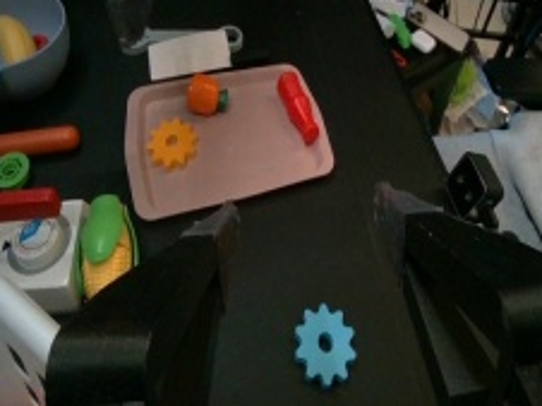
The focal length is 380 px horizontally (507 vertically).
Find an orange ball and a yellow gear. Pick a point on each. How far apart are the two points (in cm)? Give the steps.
Orange ball: pixel (207, 92), depth ≈ 45.2 cm
Yellow gear: pixel (171, 142), depth ≈ 43.7 cm
Offset across the image ≈ 6.0 cm
Depth offset = 45.2 − 43.7 = 1.5 cm
Total distance = √(offset across the image² + depth offset²) = √(6.0² + 1.5²) = 6.2 cm
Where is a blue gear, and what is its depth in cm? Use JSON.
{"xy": [327, 342], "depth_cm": 33.4}
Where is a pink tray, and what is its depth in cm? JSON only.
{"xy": [257, 166], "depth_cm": 43.4}
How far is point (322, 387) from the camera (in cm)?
31.6
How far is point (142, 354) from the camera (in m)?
0.069
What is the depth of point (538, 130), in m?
0.678
